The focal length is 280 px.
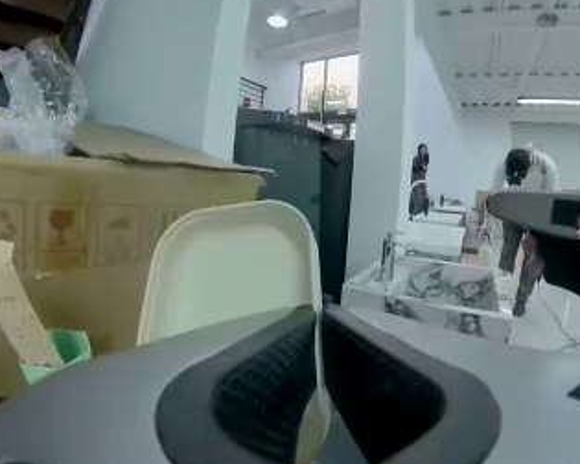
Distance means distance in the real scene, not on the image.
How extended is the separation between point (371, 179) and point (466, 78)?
367.9 centimetres

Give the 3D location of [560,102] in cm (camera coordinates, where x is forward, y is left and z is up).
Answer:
(266.4, -393.6, 166.7)

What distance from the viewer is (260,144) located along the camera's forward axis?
3.028ft

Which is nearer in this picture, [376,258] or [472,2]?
[376,258]

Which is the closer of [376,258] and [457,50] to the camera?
[376,258]

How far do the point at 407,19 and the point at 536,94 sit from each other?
12.050 ft

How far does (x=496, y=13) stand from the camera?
1680 mm

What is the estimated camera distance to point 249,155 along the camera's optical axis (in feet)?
3.012

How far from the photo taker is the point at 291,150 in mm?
1028

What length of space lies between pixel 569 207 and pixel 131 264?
0.417m

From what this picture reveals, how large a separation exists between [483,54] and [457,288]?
3.436 m

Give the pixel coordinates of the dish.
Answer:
[229, 267]

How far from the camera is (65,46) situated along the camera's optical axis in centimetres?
133.6

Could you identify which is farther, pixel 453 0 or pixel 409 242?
pixel 453 0

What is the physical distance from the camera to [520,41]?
209.1 centimetres

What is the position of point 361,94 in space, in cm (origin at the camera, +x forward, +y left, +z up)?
(119.4, -34.5, 65.3)

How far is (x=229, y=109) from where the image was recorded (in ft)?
2.082

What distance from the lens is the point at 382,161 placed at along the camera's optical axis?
119.8 centimetres
